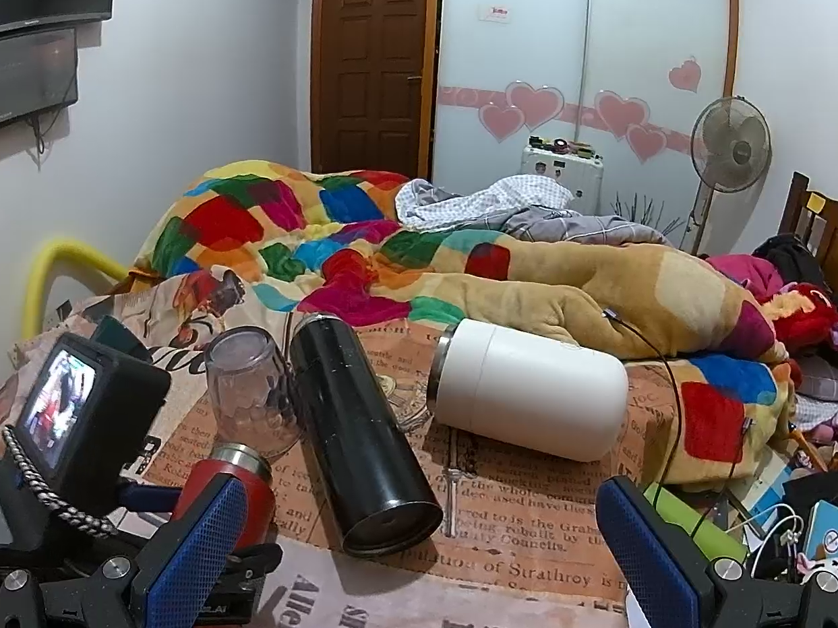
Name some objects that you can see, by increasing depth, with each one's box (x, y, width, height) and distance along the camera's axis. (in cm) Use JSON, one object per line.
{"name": "black cylindrical tumbler", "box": [289, 313, 154, 244], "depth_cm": 21.6}
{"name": "white cylindrical container", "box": [427, 319, 201, 143], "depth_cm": 27.1}
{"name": "clear glass mug", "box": [205, 326, 96, 135], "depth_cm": 27.6}
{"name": "colorful patchwork blanket", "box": [135, 161, 651, 203], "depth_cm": 85.6}
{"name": "standing fan", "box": [686, 96, 85, 159], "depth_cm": 113.4}

